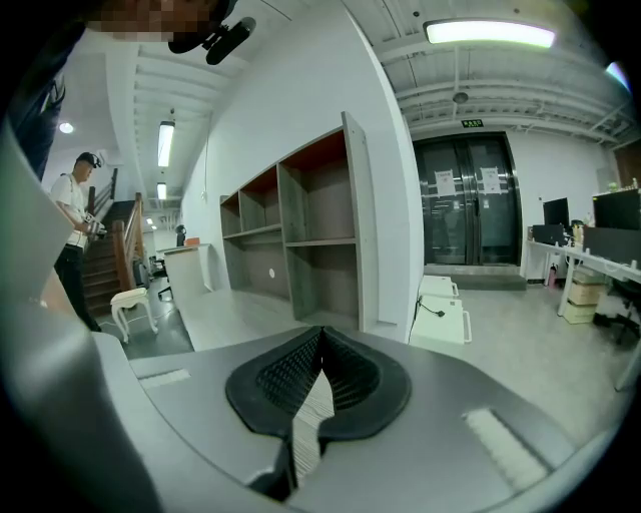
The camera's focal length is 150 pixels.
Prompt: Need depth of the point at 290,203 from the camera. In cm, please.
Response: 48.1 centimetres.

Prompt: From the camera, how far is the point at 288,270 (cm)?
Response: 47.7 centimetres.

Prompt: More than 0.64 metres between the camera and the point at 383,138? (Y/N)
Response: N.

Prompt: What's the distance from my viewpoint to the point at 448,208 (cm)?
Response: 215.6 centimetres.

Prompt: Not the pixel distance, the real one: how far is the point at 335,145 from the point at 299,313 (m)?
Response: 0.543 metres.

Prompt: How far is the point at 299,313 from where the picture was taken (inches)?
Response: 20.3 inches.

